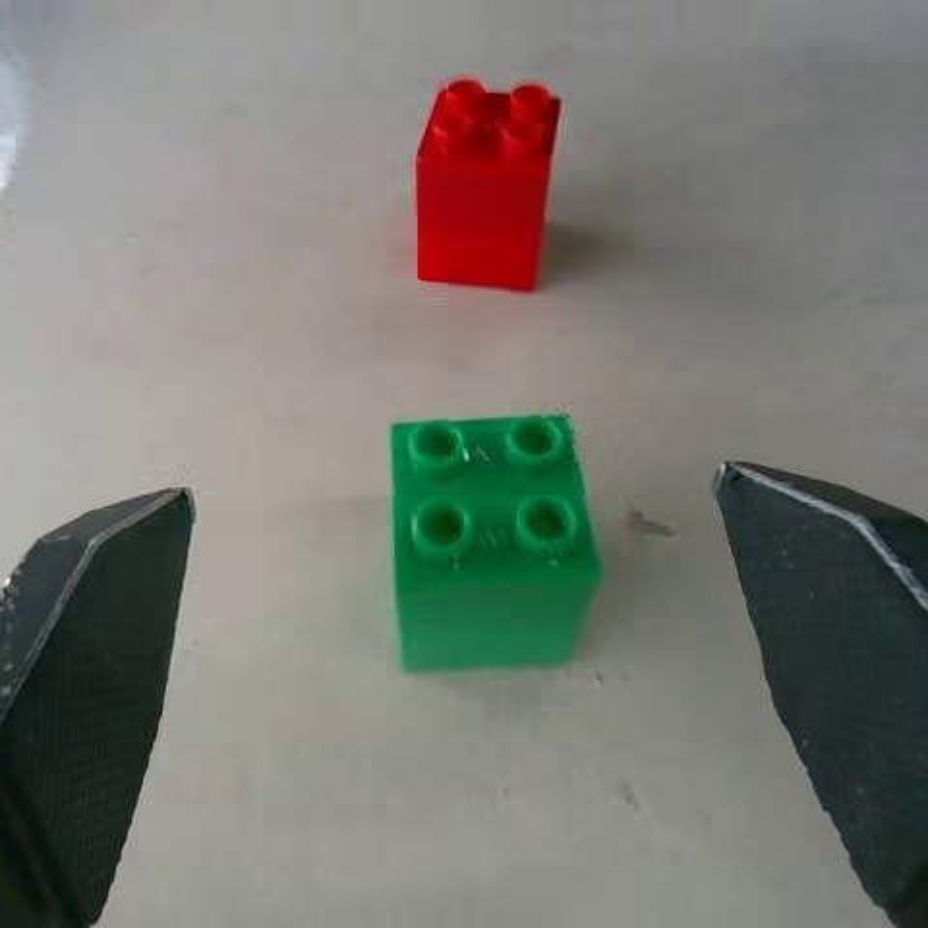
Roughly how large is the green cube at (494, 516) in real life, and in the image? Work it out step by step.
Actual size ≈ 4.3 cm
Endpoints: (490, 418), (501, 665)
Size in pixels = √((501 − 490)² + (665 − 418)²) = 247 px
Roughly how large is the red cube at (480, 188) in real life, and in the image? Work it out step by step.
Actual size ≈ 4.4 cm
Endpoints: (468, 285), (493, 91)
Size in pixels = √((493 − 468)² + (285 − 91)²) = 196 px
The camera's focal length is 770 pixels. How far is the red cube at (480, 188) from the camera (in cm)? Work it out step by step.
Depth = focal length × actual size ÷ size in pixels = 770 × 4.4 ÷ 196 = 17.3 cm
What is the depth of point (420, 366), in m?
0.176
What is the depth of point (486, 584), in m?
0.111
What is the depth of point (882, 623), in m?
0.070
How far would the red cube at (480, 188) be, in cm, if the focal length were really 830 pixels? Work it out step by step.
Depth = focal length × actual size ÷ size in pixels = 830 × 4.4 ÷ 196 = 18.6 cm
